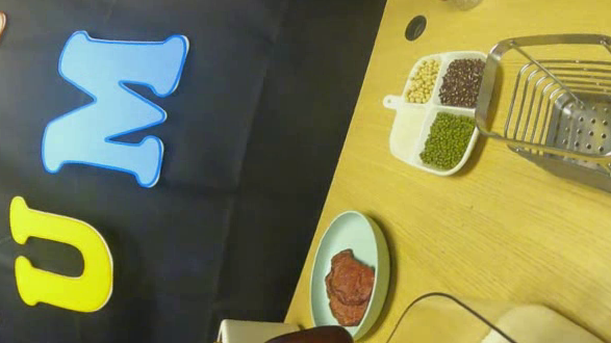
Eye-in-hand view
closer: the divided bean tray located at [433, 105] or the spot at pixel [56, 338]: the divided bean tray located at [433, 105]
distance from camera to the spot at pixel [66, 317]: 61.7 cm
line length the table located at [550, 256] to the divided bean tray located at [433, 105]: 22.3 cm
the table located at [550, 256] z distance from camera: 19.0 cm
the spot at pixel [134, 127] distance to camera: 59.8 cm
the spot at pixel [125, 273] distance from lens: 63.9 cm
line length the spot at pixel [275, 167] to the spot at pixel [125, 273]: 42.7 cm
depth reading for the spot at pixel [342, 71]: 63.7 cm
